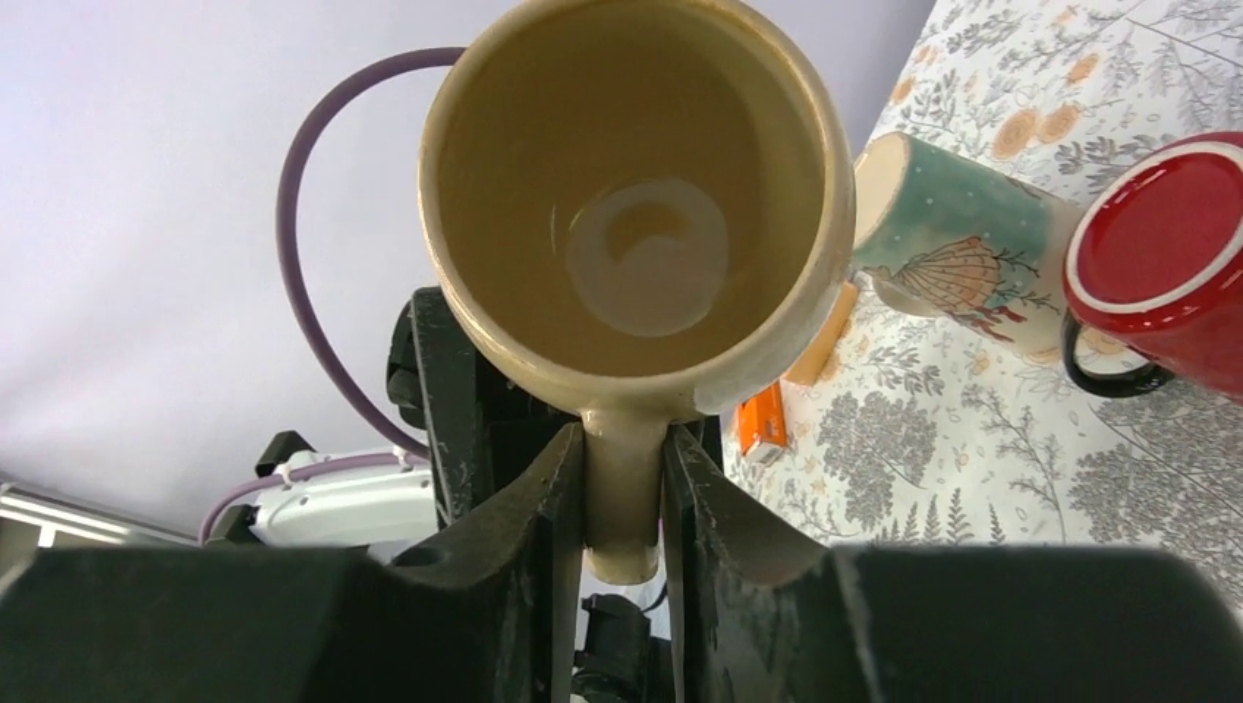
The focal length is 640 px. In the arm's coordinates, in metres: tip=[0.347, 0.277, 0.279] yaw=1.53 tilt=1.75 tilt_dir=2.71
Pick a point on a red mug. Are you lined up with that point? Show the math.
Red mug: at (1163, 271)
Going straight down, the gripper lands: right of the image
Error right in the image ≈ 0.094 m, after correcting for the viewing angle (in raw pixels, the point is left of the landing spot)
Error up in the image ≈ 0.096 m
Image right, in the arm's axes = (cos(yaw), sin(yaw)) = (cos(1.53), sin(1.53)) = (0.041, 0.999)
Image up, in the arm's axes = (-sin(yaw), cos(yaw)) = (-0.999, 0.041)
Move = error right × image right + error up × image up = 0.094 × (0.041, 0.999) + 0.096 × (-0.999, 0.041) = (-0.092, 0.098) m
Target = tip + move = (0.347, 0.277) + (-0.092, 0.098) = (0.255, 0.375) m
Length of the move = √((-0.092)² + 0.098²) = 0.134 m
Lined up (within 0.02 m)? 0.134 ≥ 0.02, so no
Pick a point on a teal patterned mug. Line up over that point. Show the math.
Teal patterned mug: at (952, 252)
Going straight down, the gripper lands: right of the image
Error right in the image ≈ 0.063 m, after correcting for the viewing angle (in raw pixels, the point is left of the landing spot)
Error up in the image ≈ 0.202 m
Image right, in the arm's axes = (cos(yaw), sin(yaw)) = (cos(1.53), sin(1.53)) = (0.041, 0.999)
Image up, in the arm's axes = (-sin(yaw), cos(yaw)) = (-0.999, 0.041)
Move = error right × image right + error up × image up = 0.063 × (0.041, 0.999) + 0.202 × (-0.999, 0.041) = (-0.199, 0.071) m
Target = tip + move = (0.347, 0.277) + (-0.199, 0.071) = (0.148, 0.348) m
Length of the move = √((-0.199)² + 0.071²) = 0.211 m
Lined up before the move (within 0.02 m)? 0.211 ≥ 0.02, so no
